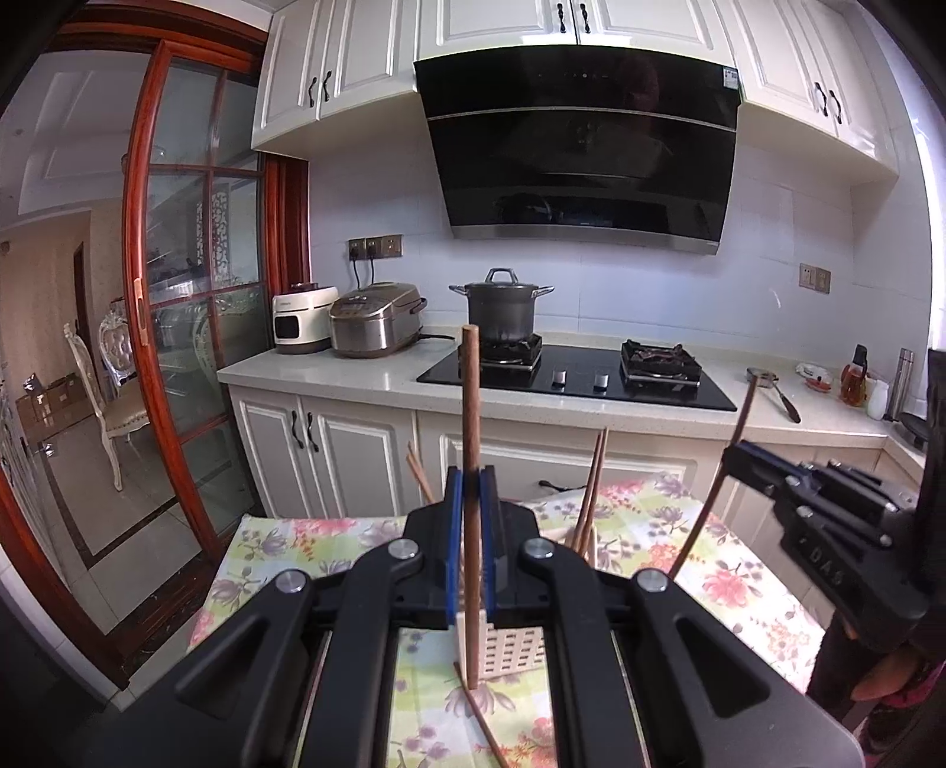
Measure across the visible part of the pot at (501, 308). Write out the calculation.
Real size ≈ 25.2 cm
Edges: (450, 285), (533, 320)
Apparent size = √((533 - 450)² + (320 - 285)²) = 90 px
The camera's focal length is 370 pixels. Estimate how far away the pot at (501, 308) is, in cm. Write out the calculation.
Depth = focal length · real size / apparent size = 370 · 25.2 / 90 = 103.6 cm
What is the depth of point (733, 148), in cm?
65.2
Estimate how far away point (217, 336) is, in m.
1.201
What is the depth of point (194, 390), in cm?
111.8
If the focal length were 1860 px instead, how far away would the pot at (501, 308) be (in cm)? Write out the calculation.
Depth = focal length · real size / apparent size = 1860 · 25.2 / 90 = 520.8 cm
